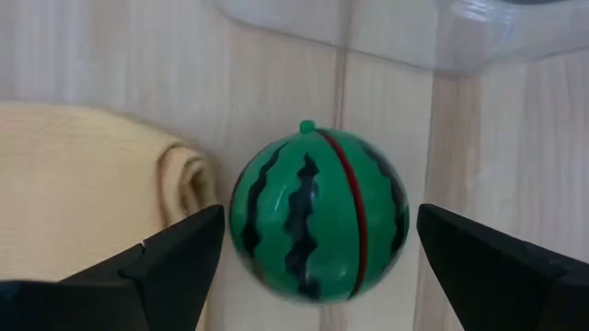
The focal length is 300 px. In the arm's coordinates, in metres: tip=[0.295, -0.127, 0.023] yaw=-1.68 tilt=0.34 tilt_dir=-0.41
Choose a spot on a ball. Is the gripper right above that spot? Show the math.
Ball: at (319, 207)
Spot straight below the gripper: (324, 220)
Error right in the picture ≈ -0.006 m
Error up in the picture ≈ 0.008 m
Picture right, in the arm's axes = (cos(yaw), sin(yaw)) = (cos(-1.68), sin(-1.68)) = (-0.109, -0.994)
Picture up, in the arm's axes = (-sin(yaw), cos(yaw)) = (0.994, -0.109)
Move = error right × picture right + error up × picture up = -0.006 × (-0.109, -0.994) + 0.008 × (0.994, -0.109) = (0.009, 0.005) m
Target = tip + move = (0.295, -0.127) + (0.009, 0.005) = (0.304, -0.122) m
Length of the move = √(0.009² + 0.005²) = 0.010 m
Lined up (within 0.02 m)? 0.010 < 0.02, so yes
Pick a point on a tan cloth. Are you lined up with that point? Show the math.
Tan cloth: at (105, 179)
Spot straight below the gripper: (324, 220)
Error right in the picture ≈ -0.085 m
Error up in the picture ≈ 0.015 m
Picture right, in the arm's axes = (cos(yaw), sin(yaw)) = (cos(-1.68), sin(-1.68)) = (-0.109, -0.994)
Picture up, in the arm's axes = (-sin(yaw), cos(yaw)) = (0.994, -0.109)
Move = error right × picture right + error up × picture up = -0.085 × (-0.109, -0.994) + 0.015 × (0.994, -0.109) = (0.024, 0.083) m
Target = tip + move = (0.295, -0.127) + (0.024, 0.083) = (0.319, -0.044) m
Length of the move = √(0.024² + 0.083²) = 0.086 m
Lined up (within 0.02 m)? 0.086 ≥ 0.02, so no
